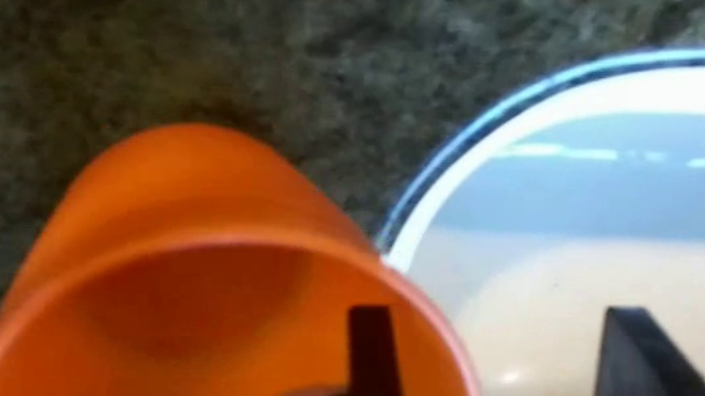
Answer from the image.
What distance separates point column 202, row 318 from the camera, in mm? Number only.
216
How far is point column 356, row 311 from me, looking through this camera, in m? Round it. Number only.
0.16
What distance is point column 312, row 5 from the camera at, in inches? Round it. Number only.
8
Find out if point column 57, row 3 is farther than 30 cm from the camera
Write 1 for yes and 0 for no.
0
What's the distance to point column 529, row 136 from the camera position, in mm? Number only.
214
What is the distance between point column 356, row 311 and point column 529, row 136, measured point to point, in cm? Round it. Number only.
7
